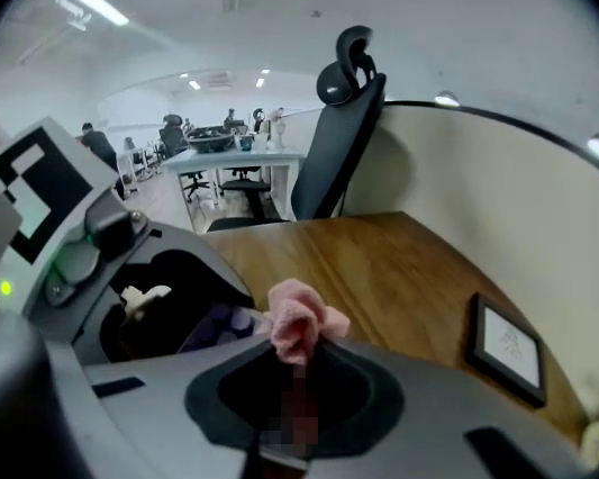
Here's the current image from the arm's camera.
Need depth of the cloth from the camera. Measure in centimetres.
In camera coordinates, the cloth has a depth of 9.0 centimetres.
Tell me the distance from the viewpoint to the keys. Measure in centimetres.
I don't see the keys anywhere in the frame.
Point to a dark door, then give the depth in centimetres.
No dark door in view, so I can't say.
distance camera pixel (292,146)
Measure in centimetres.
From the lens, pixel (292,146) is about 114.5 centimetres away.
